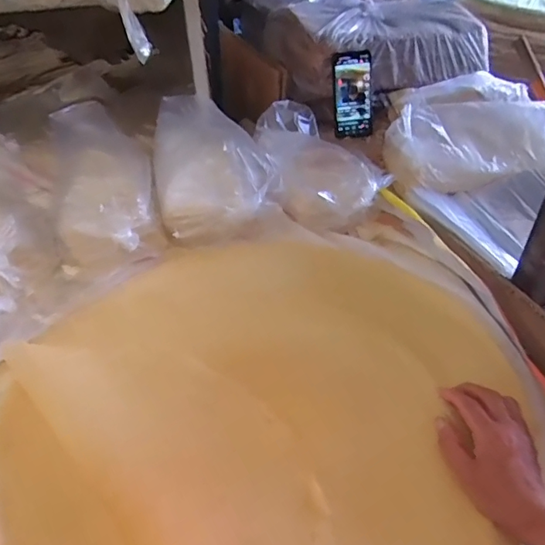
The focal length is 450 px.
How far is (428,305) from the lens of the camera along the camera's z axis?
587 millimetres

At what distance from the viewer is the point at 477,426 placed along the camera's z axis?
0.43 meters

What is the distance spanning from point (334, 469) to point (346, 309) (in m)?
0.21

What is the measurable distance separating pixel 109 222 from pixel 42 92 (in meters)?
0.62

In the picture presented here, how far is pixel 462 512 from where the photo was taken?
0.42 m

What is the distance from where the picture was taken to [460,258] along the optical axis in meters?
0.60

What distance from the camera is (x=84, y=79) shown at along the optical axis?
3.688 ft

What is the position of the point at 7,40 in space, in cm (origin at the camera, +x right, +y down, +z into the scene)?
(-112.1, -98.0, 191.4)

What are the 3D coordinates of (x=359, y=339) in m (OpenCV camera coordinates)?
(0.107, 0.082, 0.558)

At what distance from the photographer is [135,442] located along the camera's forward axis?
46.8 cm

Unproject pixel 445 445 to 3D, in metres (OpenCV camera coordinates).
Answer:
(0.172, 0.172, 0.451)

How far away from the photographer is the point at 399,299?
593 mm

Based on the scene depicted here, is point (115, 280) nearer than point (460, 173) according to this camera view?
Yes

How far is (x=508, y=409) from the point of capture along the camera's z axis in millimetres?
440

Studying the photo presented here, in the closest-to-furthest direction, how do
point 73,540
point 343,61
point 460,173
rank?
1. point 73,540
2. point 460,173
3. point 343,61

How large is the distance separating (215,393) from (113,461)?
0.405 feet

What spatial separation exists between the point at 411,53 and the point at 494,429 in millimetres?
804

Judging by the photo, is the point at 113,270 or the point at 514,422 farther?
the point at 113,270

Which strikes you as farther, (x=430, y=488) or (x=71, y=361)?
(x=71, y=361)

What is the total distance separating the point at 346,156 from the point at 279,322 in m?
0.30

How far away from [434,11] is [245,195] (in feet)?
2.46

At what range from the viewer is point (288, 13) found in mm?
1016

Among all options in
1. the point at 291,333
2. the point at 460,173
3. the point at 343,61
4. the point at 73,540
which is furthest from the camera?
the point at 343,61
